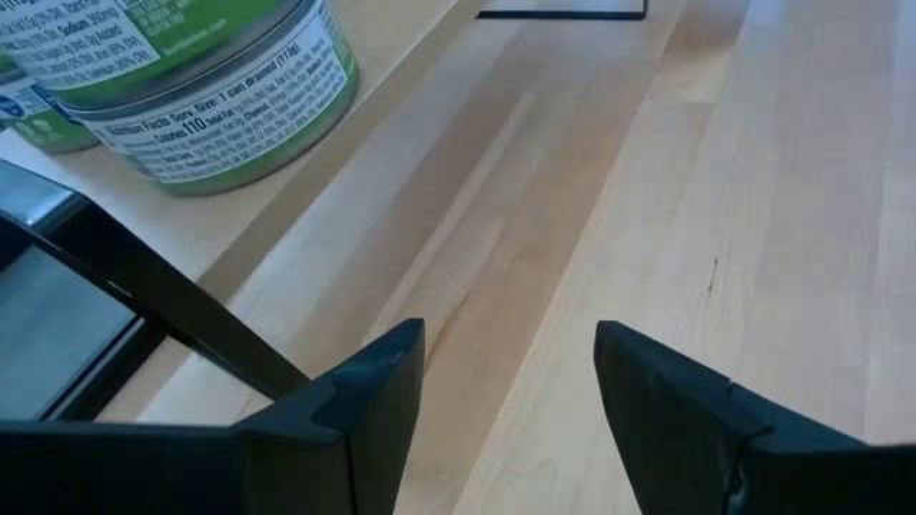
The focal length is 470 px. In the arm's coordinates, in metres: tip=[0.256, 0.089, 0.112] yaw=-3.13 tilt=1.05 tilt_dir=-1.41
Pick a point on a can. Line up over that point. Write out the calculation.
Can: pixel (278, 76)
Going straight down, the gripper lands at: (556, 476)
Error right in the picture ≈ -0.063 m
Error up in the picture ≈ 0.087 m
Picture right, in the arm's axes = (cos(yaw), sin(yaw)) = (cos(-3.13), sin(-3.13)) = (-1.000, -0.012)
Picture up, in the arm's axes = (-sin(yaw), cos(yaw)) = (0.012, -1.000)
Move = error right × picture right + error up × picture up = -0.063 × (-1.000, -0.012) + 0.087 × (0.012, -1.000) = (0.064, -0.086) m
Goal = tip + move = (0.256, 0.089) + (0.064, -0.086) = (0.320, 0.003) m
Length of the move = √(0.064² + (-0.086)²) = 0.107 m
Lined up before the move (within 0.02 m)? 0.107 ≥ 0.02, so no
